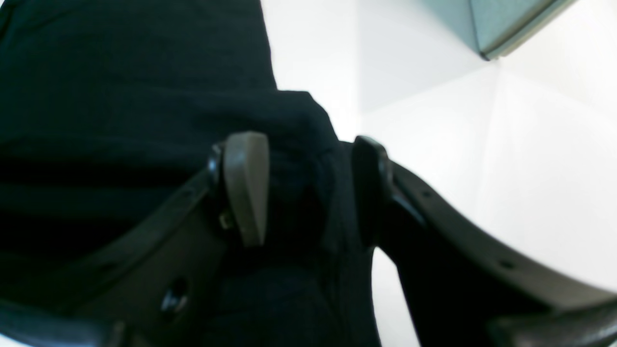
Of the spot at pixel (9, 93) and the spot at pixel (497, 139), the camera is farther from the spot at pixel (497, 139).
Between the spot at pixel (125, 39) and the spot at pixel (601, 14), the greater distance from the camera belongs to the spot at pixel (601, 14).
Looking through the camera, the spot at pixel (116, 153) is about 6 in away.
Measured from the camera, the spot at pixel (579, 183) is 10 in away.
